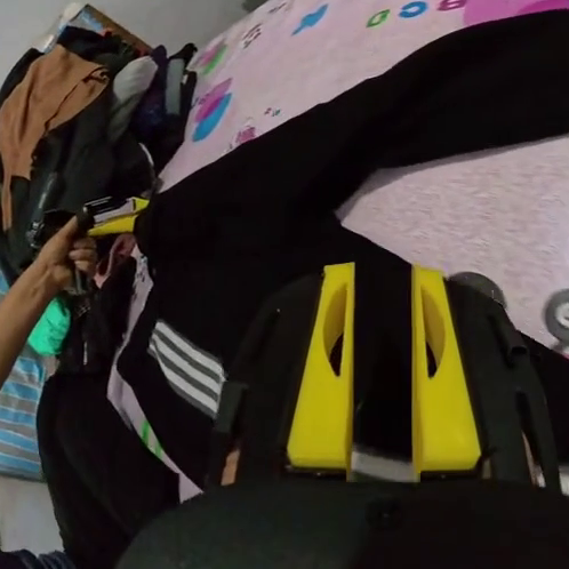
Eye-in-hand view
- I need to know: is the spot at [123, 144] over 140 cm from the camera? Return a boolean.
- false
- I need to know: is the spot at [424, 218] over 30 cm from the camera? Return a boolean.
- false
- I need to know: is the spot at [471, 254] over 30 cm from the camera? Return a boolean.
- false
